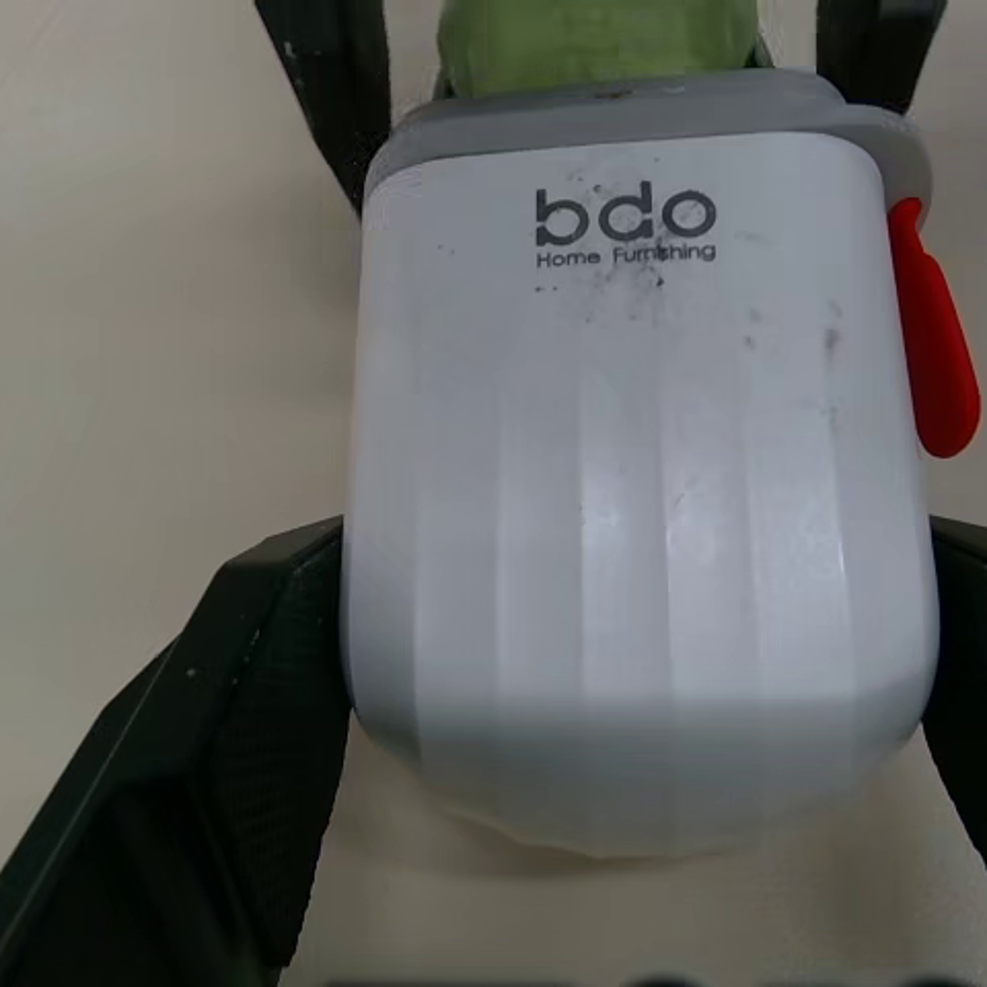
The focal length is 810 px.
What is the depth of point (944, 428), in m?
0.098
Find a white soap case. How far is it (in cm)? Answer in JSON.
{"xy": [636, 471], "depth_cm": 7.4}
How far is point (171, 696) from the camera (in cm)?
6.2
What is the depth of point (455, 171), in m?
0.088
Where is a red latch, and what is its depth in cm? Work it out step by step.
Location: (936, 350)
Edges: (916, 200), (955, 454)
Size in the image = sqrt((955 - 916)**2 + (454 - 200)**2) = 257 px
Actual size ~ 3.1 cm
Depth = focal length * actual size / size in the image = 810 * 3.1 / 257 = 9.8 cm
